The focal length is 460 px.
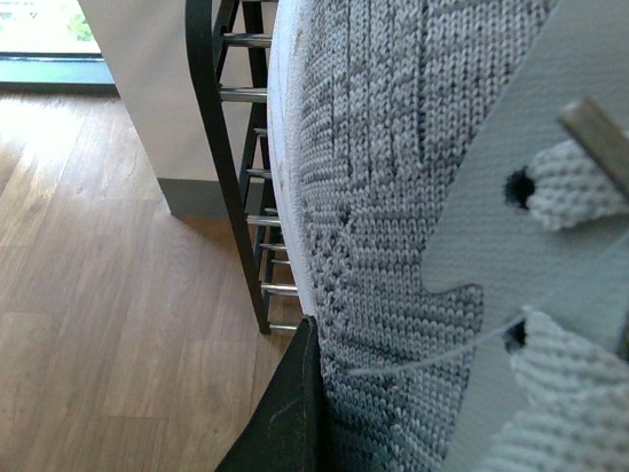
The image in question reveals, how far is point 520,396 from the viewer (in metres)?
0.06

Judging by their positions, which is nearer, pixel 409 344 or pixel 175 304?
pixel 409 344

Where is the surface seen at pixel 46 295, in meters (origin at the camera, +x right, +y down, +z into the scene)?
(-0.412, 0.091, 0.683)

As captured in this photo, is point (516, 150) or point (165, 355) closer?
point (516, 150)

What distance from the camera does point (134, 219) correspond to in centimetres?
76.0

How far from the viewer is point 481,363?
64 mm

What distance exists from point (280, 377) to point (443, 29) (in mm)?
60

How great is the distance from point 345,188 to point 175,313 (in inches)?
25.08

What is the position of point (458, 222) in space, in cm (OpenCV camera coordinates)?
(2.0, -0.2, 6.6)

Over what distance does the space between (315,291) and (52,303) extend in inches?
28.19

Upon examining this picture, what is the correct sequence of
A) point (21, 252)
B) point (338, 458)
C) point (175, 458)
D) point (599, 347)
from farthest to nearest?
1. point (21, 252)
2. point (175, 458)
3. point (338, 458)
4. point (599, 347)

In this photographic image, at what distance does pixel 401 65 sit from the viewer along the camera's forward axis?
6.9 centimetres

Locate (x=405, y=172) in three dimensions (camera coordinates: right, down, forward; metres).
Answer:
(0.013, -0.010, 0.069)

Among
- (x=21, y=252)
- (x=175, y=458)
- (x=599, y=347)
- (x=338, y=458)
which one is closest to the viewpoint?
(x=599, y=347)

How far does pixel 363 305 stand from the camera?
7.7 cm

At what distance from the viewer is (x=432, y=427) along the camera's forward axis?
66mm

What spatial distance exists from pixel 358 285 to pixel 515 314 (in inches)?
0.97

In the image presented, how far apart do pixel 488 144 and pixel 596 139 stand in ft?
0.04

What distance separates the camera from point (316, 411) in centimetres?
7.1

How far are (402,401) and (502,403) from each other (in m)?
0.01

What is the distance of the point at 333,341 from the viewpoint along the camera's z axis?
83 mm

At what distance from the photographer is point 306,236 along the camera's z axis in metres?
0.09

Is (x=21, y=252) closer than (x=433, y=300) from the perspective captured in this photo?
No
